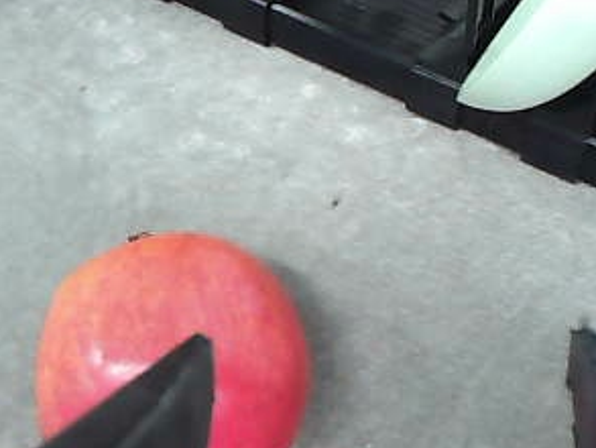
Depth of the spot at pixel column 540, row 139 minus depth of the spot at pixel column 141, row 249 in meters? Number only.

0.062

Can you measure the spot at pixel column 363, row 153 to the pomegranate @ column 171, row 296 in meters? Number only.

0.129

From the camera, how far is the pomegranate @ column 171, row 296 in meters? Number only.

0.256

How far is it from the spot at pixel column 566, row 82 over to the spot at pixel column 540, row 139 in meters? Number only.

0.074

